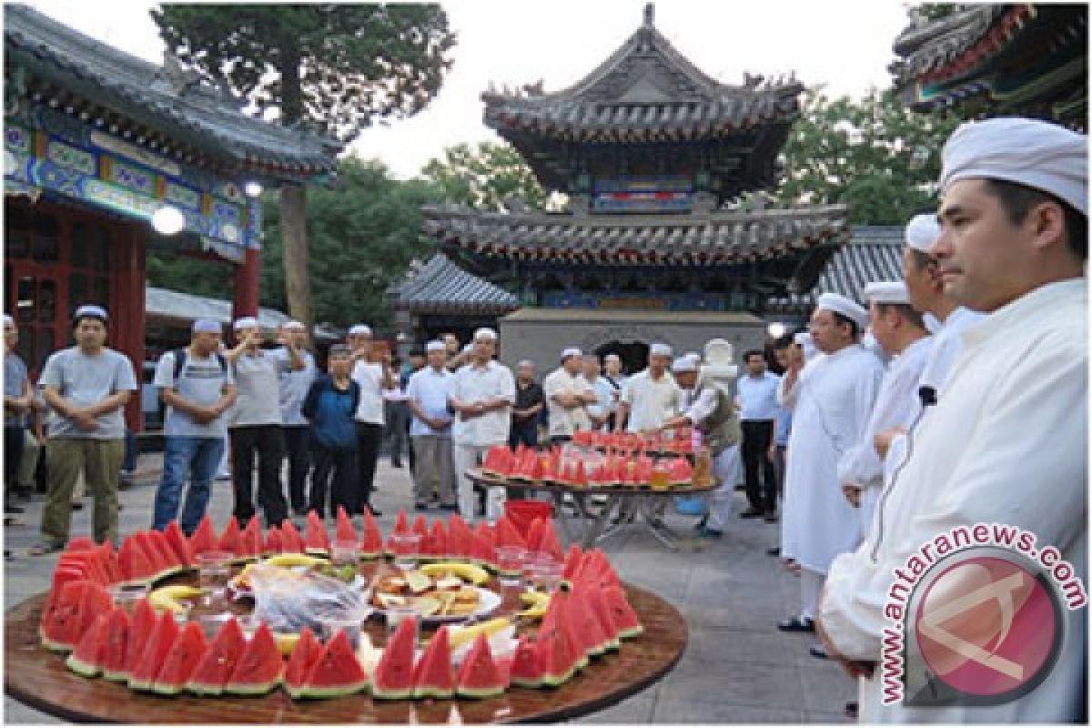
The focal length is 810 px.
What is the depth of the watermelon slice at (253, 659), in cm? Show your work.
Opposite edges: (266, 625), (232, 694)
True size ≈ 15.7 cm
Apparent size = √((266 − 232)² + (694 − 625)²) = 77 px
Distance = focal length × true size / apparent size = 810 × 15.7 / 77 = 165.2 cm
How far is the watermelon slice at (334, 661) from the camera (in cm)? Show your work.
Opposite edges: (339, 631), (339, 696)
True size ≈ 13.2 cm
Apparent size = 696 − 631 = 65 px
Distance = focal length × true size / apparent size = 810 × 13.2 / 65 = 164.5 cm
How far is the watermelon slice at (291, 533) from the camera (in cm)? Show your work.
Opposite edges: (288, 518), (288, 553)
True size ≈ 11.7 cm
Apparent size = 553 − 518 = 35 px
Distance = focal length × true size / apparent size = 810 × 11.7 / 35 = 270.8 cm
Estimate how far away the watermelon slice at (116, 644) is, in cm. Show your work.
Opposite edges: (119, 607), (114, 681)
True size ≈ 15.9 cm
Apparent size = √((119 − 114)² + (681 − 607)²) = 74 px
Distance = focal length × true size / apparent size = 810 × 15.9 / 74 = 174.0 cm
